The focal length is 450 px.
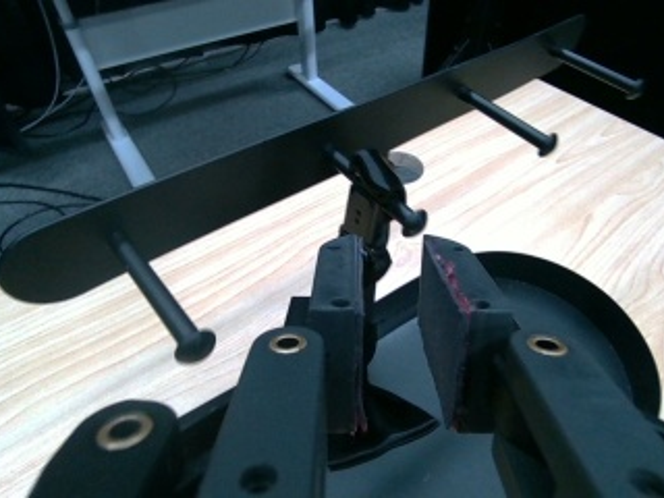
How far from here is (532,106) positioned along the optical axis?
49.3 cm

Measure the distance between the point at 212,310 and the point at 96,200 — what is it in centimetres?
123.7

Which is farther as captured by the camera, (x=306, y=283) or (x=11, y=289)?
(x=306, y=283)

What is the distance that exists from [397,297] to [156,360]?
0.165 metres

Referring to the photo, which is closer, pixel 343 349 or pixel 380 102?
pixel 343 349

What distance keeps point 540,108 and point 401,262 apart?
280mm

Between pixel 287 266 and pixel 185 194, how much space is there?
23.5 cm

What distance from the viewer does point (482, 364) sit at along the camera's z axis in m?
0.076

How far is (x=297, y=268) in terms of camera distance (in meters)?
0.349

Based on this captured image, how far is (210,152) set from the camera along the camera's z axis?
1.503 m

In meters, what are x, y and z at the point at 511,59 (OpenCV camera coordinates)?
(0.072, -0.076, 0.177)

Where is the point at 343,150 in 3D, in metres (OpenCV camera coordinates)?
(0.004, -0.032, 0.145)

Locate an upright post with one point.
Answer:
(370, 212)

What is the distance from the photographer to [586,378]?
2.40 inches

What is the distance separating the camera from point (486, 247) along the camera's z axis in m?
0.359

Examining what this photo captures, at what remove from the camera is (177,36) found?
1.454 meters

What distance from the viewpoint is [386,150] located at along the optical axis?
0.161 meters

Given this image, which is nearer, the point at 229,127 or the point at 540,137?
the point at 540,137
